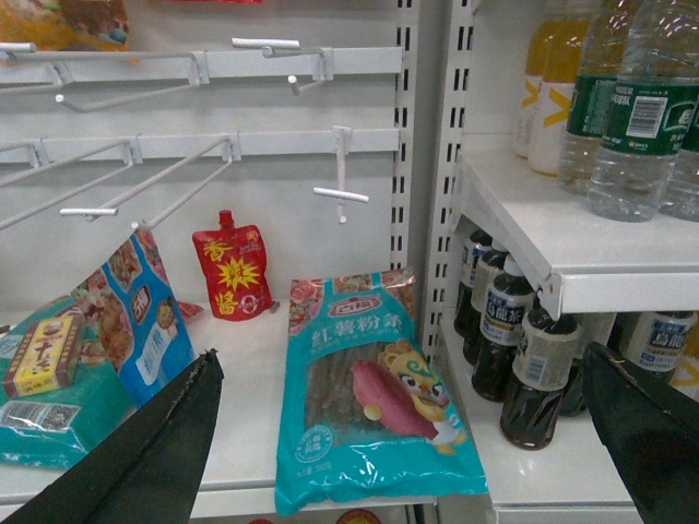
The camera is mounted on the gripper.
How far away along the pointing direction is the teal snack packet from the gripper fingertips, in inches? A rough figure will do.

11 inches

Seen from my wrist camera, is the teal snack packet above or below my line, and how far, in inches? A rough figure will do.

down: 11 inches

